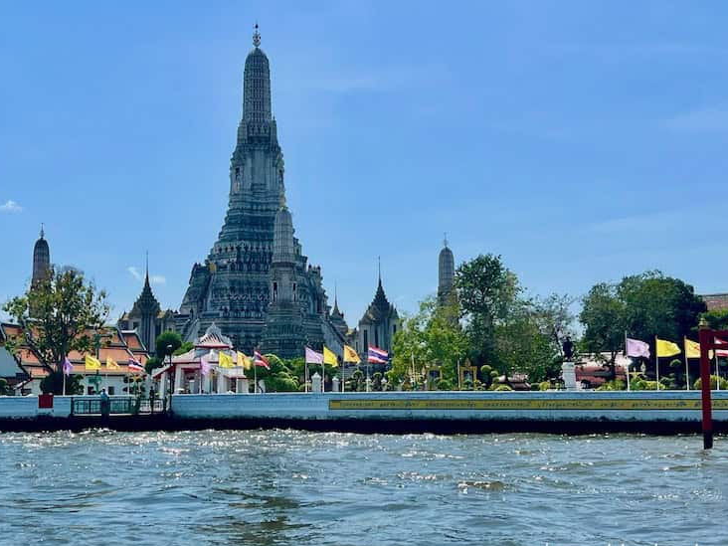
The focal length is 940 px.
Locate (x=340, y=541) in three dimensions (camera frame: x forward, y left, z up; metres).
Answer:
(14.71, 0.37, -4.22)

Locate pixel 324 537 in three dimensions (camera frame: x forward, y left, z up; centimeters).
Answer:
(1507, 63, -427)

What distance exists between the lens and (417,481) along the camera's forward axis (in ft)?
72.8

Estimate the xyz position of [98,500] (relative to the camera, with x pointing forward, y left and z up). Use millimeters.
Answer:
(19469, 5583, -4803)

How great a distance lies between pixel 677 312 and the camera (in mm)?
77054

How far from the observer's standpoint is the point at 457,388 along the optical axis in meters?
58.7

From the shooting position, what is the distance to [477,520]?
16.5 metres

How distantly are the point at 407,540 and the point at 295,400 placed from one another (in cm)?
3030

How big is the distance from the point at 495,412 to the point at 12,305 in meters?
31.9

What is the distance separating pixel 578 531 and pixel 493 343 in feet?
151

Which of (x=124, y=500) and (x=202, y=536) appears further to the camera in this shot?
(x=124, y=500)

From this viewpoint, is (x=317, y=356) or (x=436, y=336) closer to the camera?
(x=317, y=356)

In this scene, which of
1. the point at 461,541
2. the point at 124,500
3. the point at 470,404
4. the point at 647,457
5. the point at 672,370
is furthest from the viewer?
the point at 672,370

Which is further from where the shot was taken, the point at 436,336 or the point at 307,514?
the point at 436,336

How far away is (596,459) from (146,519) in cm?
1453

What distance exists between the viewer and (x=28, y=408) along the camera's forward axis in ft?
153

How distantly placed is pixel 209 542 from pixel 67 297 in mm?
45329

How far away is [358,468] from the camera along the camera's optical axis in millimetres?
25522

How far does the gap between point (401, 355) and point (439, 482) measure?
131 feet

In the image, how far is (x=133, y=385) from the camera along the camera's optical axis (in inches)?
2664

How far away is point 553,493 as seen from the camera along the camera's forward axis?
19.8 metres

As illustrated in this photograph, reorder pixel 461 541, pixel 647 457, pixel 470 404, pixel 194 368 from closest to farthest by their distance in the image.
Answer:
1. pixel 461 541
2. pixel 647 457
3. pixel 470 404
4. pixel 194 368

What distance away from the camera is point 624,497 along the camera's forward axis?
62.8 feet
